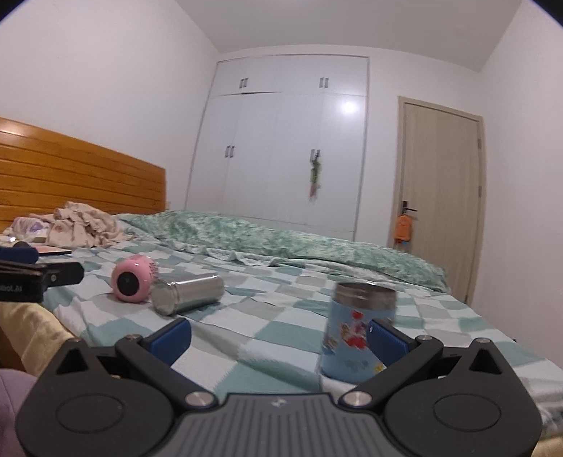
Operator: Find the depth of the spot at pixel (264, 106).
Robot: about 2.60 m
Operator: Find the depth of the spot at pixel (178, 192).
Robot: about 2.61 m
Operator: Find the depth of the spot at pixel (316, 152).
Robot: about 2.43 m
